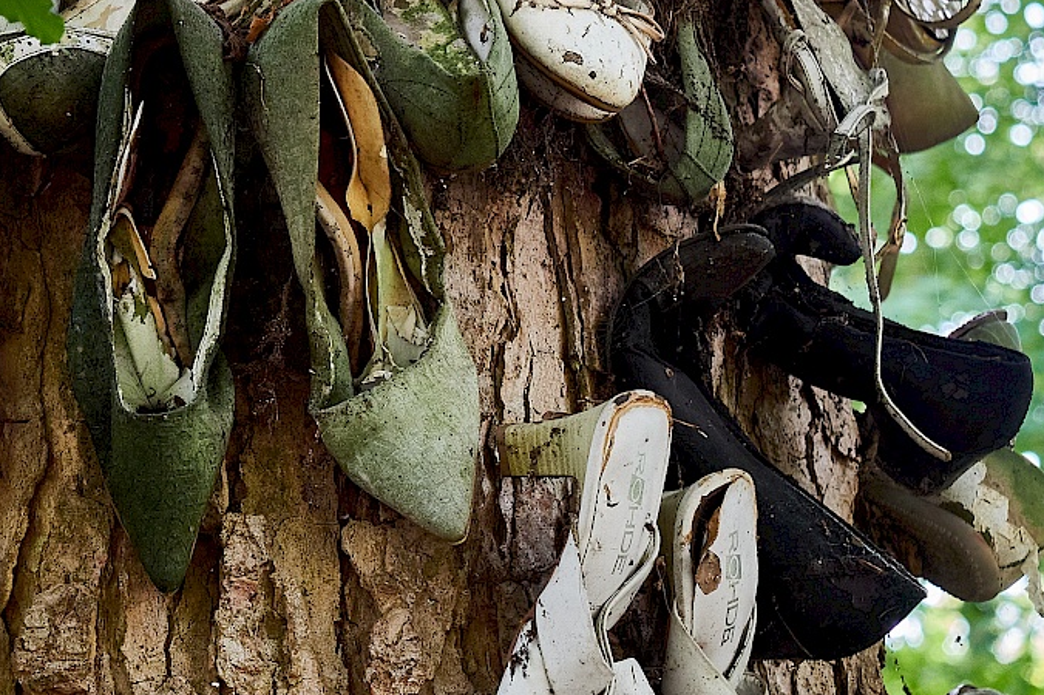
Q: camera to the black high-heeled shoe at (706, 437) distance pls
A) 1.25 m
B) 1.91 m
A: A
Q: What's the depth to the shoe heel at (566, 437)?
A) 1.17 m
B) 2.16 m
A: A
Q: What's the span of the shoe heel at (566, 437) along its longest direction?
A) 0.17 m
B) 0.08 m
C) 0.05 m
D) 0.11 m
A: B
